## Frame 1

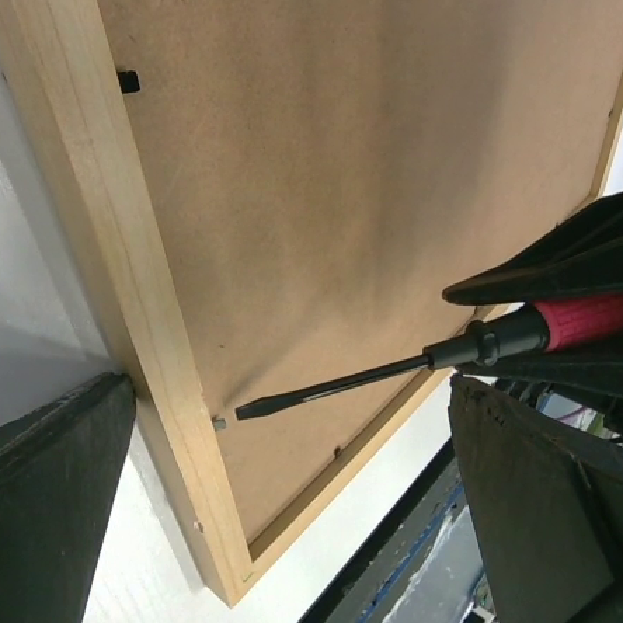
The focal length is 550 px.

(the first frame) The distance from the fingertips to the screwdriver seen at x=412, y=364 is 0.053 meters.
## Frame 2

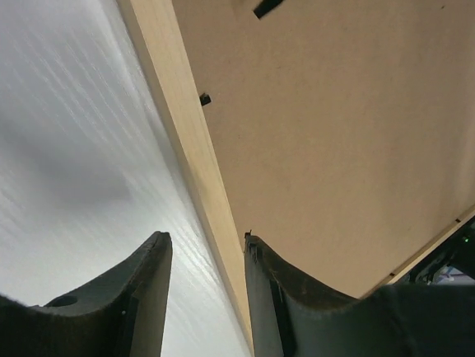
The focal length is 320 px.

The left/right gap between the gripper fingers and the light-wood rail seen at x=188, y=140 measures 0.008 meters left.
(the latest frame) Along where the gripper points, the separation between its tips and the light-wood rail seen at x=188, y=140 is 0.036 meters.
